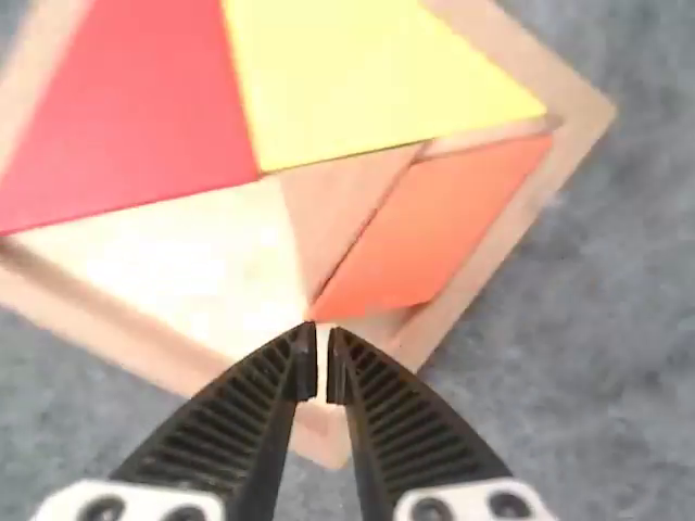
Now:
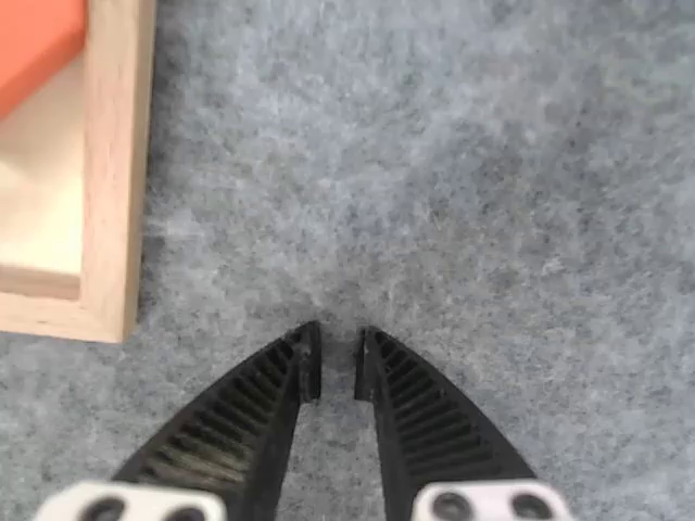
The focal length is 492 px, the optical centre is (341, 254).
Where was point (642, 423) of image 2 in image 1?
out of view
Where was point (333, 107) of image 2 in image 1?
[543, 366]
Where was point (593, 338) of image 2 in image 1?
out of view
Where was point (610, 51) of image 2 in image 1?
out of view
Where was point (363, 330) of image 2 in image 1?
hidden
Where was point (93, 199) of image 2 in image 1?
hidden
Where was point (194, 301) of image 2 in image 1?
hidden
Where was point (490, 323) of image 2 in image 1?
out of view
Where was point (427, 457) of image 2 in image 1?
on the gripper
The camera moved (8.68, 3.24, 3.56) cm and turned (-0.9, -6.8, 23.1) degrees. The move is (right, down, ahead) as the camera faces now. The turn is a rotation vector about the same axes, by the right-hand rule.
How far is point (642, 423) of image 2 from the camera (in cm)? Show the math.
Match in image 1: out of view, so can't triangulate
Estimated depth ≈ 13.1 cm
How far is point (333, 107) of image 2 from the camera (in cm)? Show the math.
Match in image 1: (543, 366)
Lens distortion: small
Corrected for the turn = (543, 366) rotated by (0.9, 6.8, -23.1) degrees = (642, 259)
Disparity in x = 642 − 333 = 309 px
Pixels from centre = 642 − 341 = 301 px
Depth = (focal length × move right − pixels from centre × move ahead) / disparity = (492 × 8.68 − 301 × 3.56) / 309 = (4270.56 − 1071.56) / 309 = 3199 / 309 = 10.4 cm
